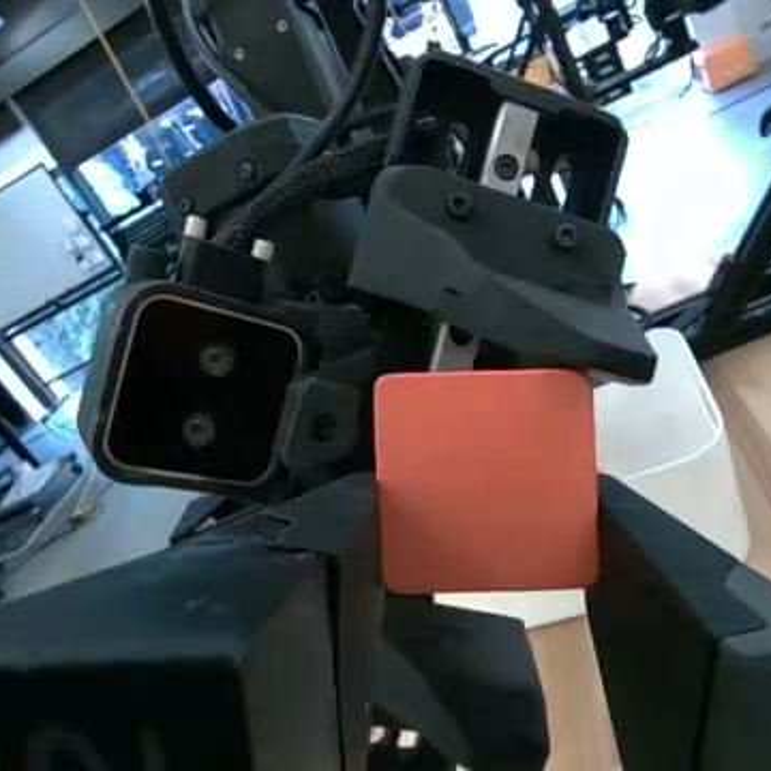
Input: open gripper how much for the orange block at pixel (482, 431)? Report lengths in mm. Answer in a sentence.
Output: The real-world width of the orange block at pixel (482, 431) is close to 29 mm.
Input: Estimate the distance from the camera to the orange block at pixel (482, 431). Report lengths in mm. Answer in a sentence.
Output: The distance from the camera to the orange block at pixel (482, 431) is 95 mm.
